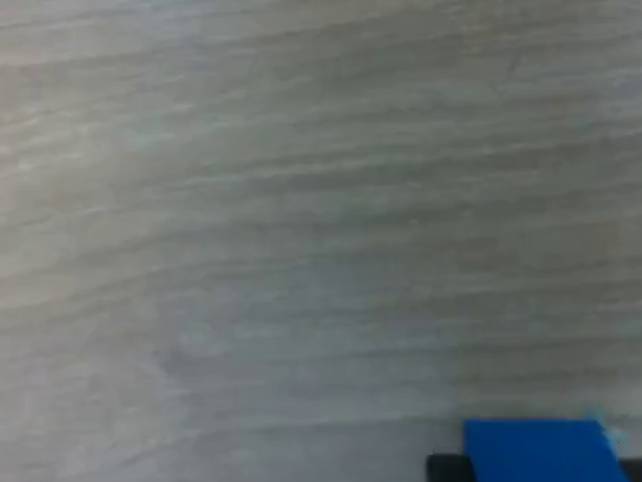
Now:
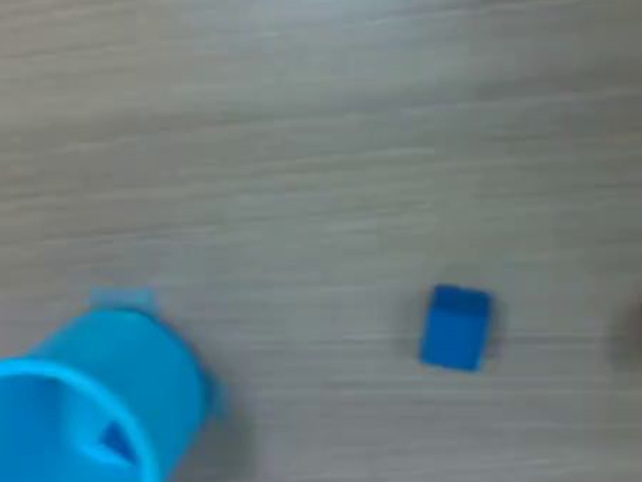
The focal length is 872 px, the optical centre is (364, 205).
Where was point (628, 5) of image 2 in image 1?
out of view
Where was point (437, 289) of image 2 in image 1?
out of view
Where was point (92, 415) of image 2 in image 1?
out of view
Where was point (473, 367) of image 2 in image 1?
out of view
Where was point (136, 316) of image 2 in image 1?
out of view
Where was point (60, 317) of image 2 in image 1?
out of view
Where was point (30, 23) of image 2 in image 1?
out of view
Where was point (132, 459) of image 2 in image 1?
out of view
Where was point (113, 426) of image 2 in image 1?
out of view
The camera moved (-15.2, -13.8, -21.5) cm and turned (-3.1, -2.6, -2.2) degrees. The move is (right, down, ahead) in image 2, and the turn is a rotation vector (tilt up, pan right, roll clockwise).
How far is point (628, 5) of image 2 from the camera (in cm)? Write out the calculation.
Same point in image 1: out of view, so can't triangulate
Estimated depth ≈ 33.5 cm
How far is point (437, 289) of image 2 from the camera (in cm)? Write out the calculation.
Same point in image 1: out of view, so can't triangulate
Estimated depth ≈ 37.9 cm
